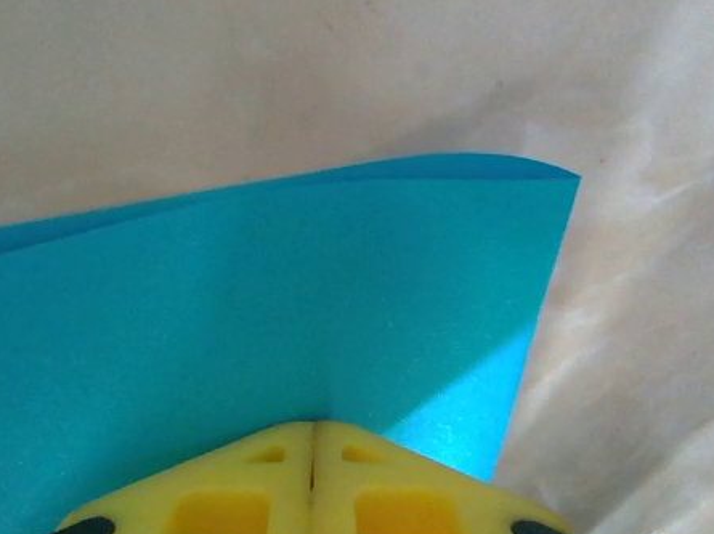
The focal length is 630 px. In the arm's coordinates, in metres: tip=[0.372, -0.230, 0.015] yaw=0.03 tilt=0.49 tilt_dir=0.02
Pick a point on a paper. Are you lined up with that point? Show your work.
Paper: at (127, 331)
Spot straight below the gripper: (311, 452)
Offset right in the image ~ -0.024 m
Offset up in the image ~ 0.031 m
Image right, in the arm's axes = (cos(yaw), sin(yaw)) = (cos(0.03), sin(0.03)) = (1.000, 0.030)
Image up, in the arm's axes = (-sin(yaw), cos(yaw)) = (-0.030, 1.000)
Move = offset right * image right + offset up * image up = -0.024 * (1.000, 0.030) + 0.031 * (-0.030, 1.000) = (-0.025, 0.030) m
Goal = tip + move = (0.372, -0.230) + (-0.025, 0.030) = (0.347, -0.200) m
Length of the move = sqrt((-0.025)**2 + 0.030**2) = 0.039 m
Lined up (within 0.02 m)? 0.039 >= 0.02, so no
